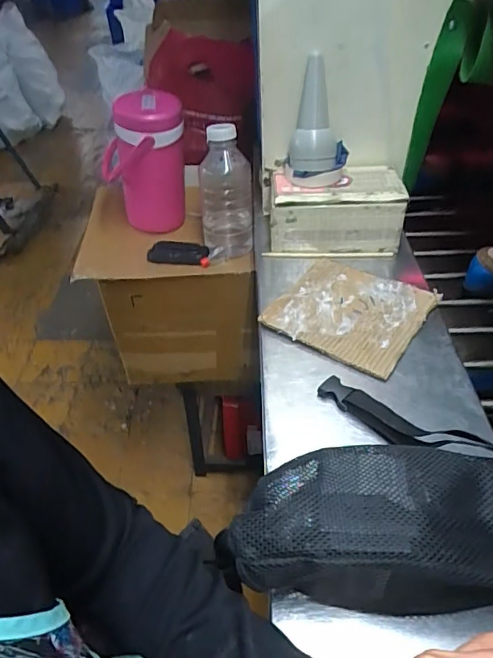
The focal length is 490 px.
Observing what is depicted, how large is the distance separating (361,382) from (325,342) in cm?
7.3

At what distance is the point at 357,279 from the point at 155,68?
0.661 m

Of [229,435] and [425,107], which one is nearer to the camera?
[425,107]

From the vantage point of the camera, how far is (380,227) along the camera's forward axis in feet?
2.375

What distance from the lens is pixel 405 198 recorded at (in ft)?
2.307

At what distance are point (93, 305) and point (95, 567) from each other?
2.066 meters

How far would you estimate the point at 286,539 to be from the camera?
13.93 inches

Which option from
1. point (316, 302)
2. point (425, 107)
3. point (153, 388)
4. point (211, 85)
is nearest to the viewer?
point (316, 302)

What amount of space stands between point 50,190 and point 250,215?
2008mm

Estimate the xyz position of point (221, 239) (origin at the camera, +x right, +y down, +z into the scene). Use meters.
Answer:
(-0.045, -0.164, 0.920)

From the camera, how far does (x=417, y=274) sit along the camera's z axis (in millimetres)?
789

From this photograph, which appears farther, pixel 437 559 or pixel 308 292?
pixel 308 292

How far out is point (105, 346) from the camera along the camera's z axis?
182.1 cm

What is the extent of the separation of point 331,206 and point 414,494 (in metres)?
0.455

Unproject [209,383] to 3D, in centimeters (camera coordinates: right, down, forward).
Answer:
(-8.2, 12.2, 110.8)

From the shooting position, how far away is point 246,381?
1100 mm

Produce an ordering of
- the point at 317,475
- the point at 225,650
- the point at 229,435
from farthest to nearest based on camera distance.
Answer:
the point at 229,435 > the point at 317,475 > the point at 225,650

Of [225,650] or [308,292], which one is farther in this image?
[308,292]

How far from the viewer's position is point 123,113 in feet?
2.661

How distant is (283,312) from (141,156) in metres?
0.443

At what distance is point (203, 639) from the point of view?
0.968ft

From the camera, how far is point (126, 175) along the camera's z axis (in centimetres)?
92.2

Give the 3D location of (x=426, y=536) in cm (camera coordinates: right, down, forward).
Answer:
(12.9, 14.8, 34.9)
